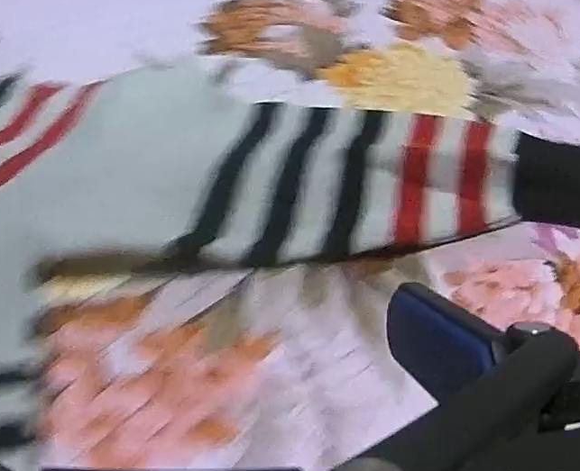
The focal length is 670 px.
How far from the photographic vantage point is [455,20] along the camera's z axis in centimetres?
53.3

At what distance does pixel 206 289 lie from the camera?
12.95 inches

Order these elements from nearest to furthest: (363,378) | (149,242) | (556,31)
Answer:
(363,378) → (149,242) → (556,31)

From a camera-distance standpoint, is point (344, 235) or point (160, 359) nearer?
point (160, 359)

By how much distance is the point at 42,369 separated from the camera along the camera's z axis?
11.32 inches

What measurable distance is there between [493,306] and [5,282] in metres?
0.24

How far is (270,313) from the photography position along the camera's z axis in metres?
0.32

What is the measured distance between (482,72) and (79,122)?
0.29 m

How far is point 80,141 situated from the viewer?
40.3cm

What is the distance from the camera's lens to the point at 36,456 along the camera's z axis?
25.3cm

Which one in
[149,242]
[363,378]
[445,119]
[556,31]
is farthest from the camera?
[556,31]

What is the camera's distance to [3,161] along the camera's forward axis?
0.39m

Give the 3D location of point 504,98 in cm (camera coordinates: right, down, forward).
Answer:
(15.3, -9.1, 44.8)

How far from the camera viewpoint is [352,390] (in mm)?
283

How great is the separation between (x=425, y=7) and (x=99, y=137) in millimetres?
311

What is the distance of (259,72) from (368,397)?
0.29 metres

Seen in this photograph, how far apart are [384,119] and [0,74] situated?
307 millimetres

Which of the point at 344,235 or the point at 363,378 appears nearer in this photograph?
the point at 363,378

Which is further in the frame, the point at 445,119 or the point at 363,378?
the point at 445,119

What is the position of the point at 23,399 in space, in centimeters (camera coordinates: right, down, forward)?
(-11.4, 7.6, 27.3)

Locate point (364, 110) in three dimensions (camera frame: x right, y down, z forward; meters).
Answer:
(0.051, -0.083, 0.447)

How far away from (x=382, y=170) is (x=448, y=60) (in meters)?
0.17

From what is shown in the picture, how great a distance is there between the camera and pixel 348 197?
1.174ft
